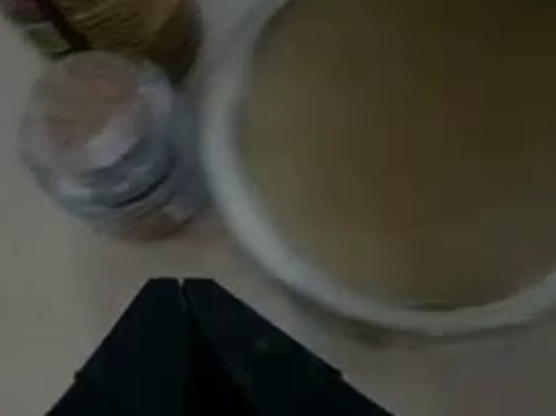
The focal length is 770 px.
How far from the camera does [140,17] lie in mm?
188

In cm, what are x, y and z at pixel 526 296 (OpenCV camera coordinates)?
(3.0, 1.1, 10.7)

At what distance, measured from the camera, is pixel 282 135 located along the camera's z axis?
4.50 inches

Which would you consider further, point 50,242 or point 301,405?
point 50,242

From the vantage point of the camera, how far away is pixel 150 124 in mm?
172

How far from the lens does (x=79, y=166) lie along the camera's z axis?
0.555 ft

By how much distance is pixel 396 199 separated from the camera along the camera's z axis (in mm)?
113

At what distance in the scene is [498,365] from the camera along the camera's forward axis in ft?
0.692

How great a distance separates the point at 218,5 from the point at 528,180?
5.91 inches

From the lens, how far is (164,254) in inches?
8.80

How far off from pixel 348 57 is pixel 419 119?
0.014m

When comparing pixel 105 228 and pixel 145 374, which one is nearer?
pixel 145 374

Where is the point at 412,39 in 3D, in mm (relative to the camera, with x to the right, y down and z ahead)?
(19, -25, 118)

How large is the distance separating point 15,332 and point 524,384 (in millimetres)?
138

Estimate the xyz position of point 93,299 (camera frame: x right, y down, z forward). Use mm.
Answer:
(-54, 27, 222)

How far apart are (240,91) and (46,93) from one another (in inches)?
2.99

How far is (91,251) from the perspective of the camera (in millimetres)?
226

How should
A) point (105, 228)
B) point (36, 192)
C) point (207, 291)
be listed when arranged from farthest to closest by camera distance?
1. point (36, 192)
2. point (105, 228)
3. point (207, 291)

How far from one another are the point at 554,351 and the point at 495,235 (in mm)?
112

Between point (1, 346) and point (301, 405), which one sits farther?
point (1, 346)

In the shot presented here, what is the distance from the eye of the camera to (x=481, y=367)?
8.31 inches

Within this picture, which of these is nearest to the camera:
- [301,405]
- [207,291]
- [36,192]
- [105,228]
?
[301,405]
